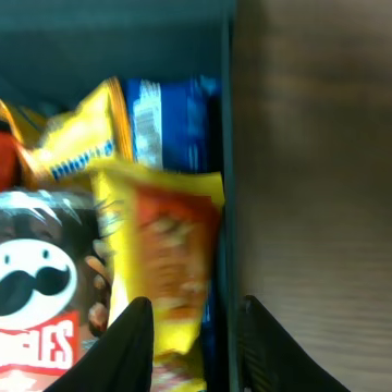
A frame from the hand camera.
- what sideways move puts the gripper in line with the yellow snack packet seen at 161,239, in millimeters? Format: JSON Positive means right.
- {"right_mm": -11}
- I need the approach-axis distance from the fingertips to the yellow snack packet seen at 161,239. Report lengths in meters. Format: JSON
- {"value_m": 0.044}
